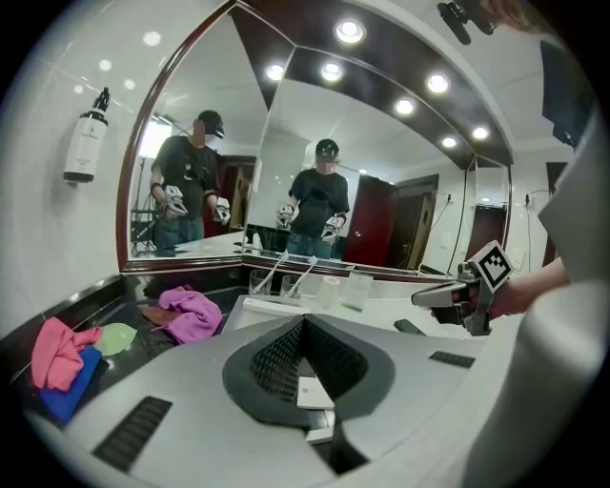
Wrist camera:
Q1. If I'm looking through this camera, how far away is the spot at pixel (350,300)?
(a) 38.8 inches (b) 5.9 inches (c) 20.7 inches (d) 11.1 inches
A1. c

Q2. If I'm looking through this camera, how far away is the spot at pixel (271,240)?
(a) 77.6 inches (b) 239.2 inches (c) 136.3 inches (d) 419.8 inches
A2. a

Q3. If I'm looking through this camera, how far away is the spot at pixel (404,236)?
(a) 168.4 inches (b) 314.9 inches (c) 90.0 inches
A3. c

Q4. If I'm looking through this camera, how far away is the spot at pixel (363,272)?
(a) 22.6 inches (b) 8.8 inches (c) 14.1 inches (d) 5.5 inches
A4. a

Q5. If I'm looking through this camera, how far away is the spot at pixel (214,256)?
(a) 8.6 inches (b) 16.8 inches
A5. b

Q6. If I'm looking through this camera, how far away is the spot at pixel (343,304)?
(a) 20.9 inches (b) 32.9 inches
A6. a

